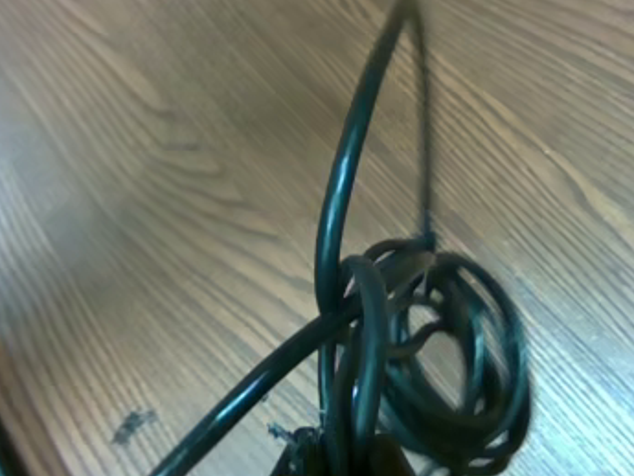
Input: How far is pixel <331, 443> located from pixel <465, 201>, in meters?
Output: About 0.296 m.
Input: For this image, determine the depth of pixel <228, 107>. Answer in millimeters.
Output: About 428 mm.
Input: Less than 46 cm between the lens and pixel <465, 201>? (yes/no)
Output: Yes.
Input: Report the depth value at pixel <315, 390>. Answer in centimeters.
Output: About 34.2 cm.
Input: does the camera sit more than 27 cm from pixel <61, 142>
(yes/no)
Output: Yes.
